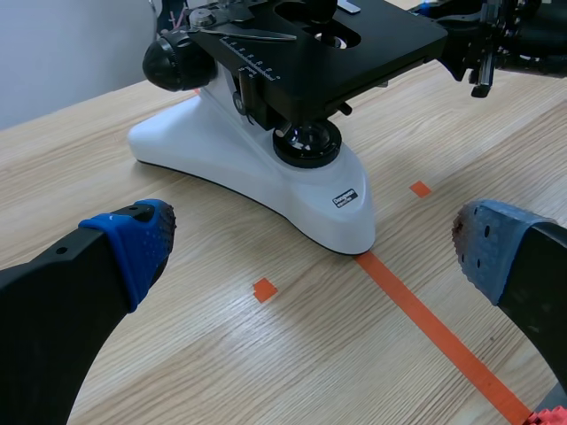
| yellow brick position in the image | no yellow brick in view |
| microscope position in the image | (231, 159) |
